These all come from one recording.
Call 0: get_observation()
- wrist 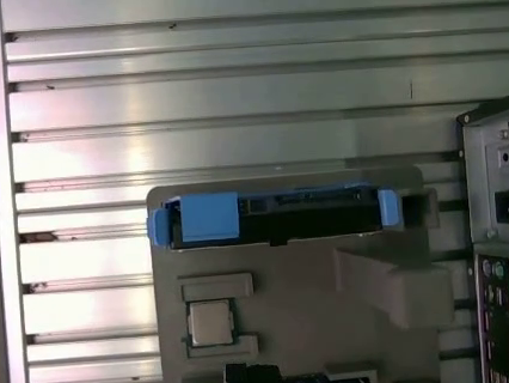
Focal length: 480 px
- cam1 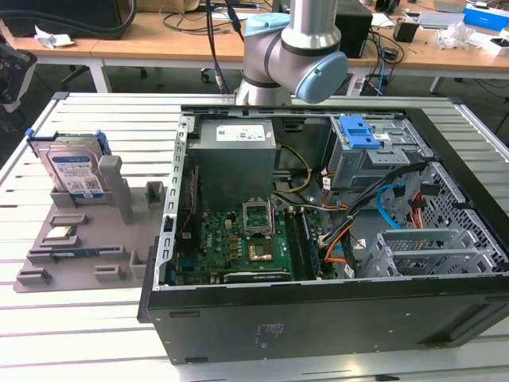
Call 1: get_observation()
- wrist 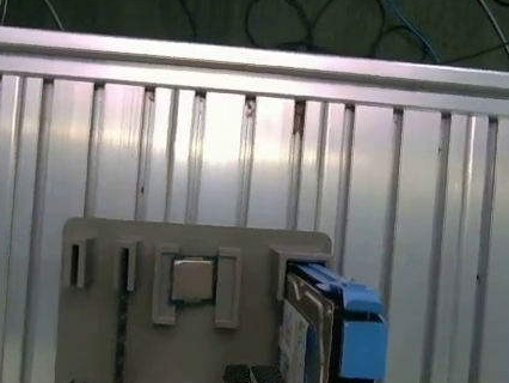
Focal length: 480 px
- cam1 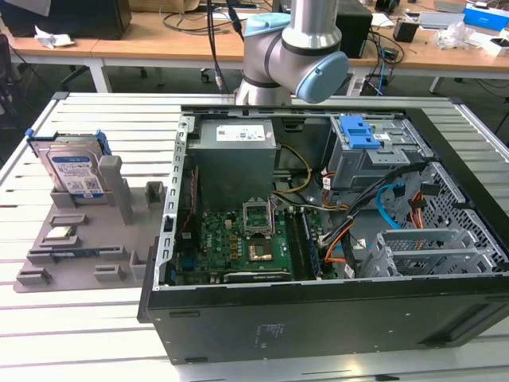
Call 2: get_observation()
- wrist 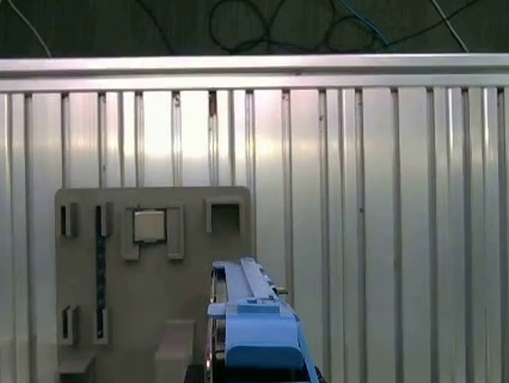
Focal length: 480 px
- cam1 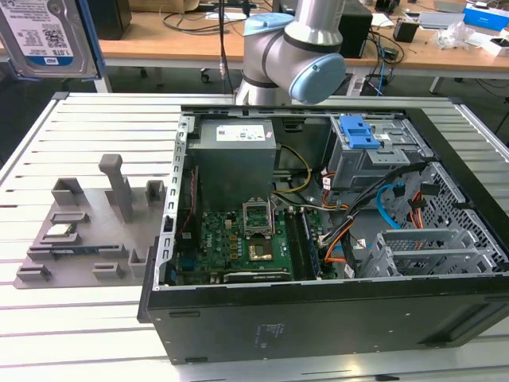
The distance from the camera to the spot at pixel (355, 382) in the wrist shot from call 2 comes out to 523 millimetres.
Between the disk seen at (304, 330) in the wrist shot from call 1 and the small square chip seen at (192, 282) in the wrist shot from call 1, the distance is 110 millimetres.
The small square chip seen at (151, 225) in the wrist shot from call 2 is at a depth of 490 millimetres.
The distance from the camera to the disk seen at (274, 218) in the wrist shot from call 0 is 222 millimetres.
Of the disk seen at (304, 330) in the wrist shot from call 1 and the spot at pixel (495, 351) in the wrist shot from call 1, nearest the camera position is the disk seen at (304, 330) in the wrist shot from call 1.
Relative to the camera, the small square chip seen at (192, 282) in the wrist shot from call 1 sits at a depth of 353 millimetres.
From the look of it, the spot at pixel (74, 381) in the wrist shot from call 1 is 349 millimetres from the camera.
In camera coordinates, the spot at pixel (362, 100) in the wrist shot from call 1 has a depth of 390 millimetres.
